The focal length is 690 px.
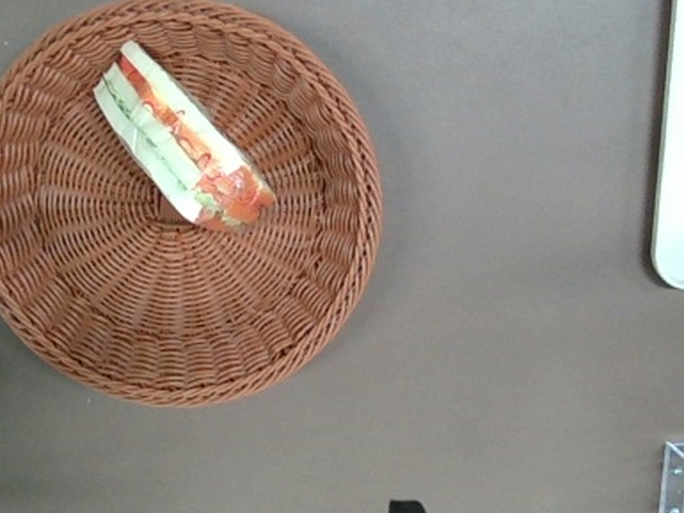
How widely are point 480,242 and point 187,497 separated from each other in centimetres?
32.8

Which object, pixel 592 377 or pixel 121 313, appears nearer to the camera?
pixel 121 313

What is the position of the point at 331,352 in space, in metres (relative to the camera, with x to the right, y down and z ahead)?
(-0.010, 0.079, 0.570)

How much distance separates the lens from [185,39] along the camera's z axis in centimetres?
46.8

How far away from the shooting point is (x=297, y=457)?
23.18 inches

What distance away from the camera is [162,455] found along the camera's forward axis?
1.881ft

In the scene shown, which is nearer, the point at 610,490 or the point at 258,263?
the point at 258,263

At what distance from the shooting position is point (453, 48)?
52.5 centimetres

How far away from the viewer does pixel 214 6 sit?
1.448 feet

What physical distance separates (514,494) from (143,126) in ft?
1.47

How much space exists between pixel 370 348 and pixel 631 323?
221mm

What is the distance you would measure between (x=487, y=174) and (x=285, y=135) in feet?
0.54

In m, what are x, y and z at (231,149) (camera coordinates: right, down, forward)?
(-0.066, -0.063, 0.404)

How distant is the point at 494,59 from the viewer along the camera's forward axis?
53.1 cm

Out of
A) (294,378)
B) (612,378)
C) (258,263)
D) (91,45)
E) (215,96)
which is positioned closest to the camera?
(91,45)

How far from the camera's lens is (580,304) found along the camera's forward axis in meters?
0.59

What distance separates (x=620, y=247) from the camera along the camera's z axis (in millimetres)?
580

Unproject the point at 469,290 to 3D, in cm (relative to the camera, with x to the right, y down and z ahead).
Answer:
(10.3, 2.7, 57.3)

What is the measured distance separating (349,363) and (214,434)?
0.13m

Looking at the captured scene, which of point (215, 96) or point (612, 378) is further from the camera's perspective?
point (612, 378)

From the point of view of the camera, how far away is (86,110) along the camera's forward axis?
19.22 inches

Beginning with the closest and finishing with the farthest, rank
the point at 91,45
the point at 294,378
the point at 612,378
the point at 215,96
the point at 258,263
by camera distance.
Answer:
the point at 91,45, the point at 215,96, the point at 258,263, the point at 294,378, the point at 612,378

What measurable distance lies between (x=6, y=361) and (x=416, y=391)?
337 mm
